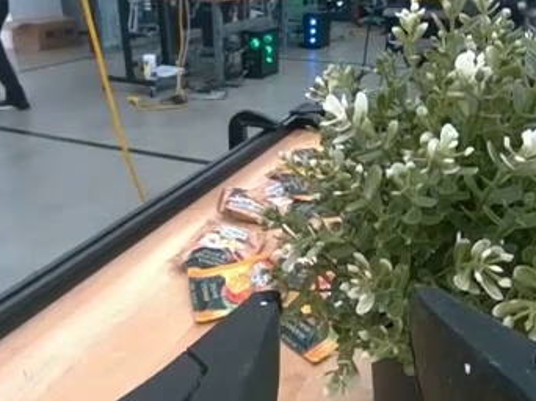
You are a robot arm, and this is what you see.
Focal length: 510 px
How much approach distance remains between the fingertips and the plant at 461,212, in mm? Approx. 62 mm.
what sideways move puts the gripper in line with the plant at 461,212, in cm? Right 4.6 cm.
